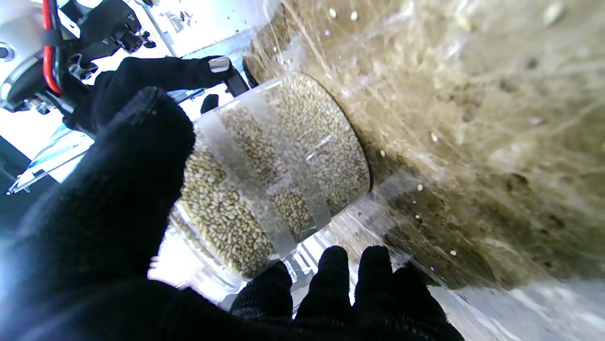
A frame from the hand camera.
point (232,246) depth from viewpoint	10 cm
farther-by point (133,47) vs point (458,237)	13 cm
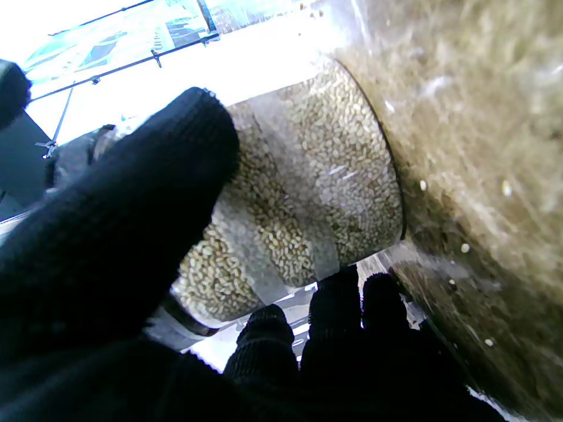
point (308,185) depth from viewpoint	10 cm
farther-by point (171,53) vs point (523,349)	194 cm
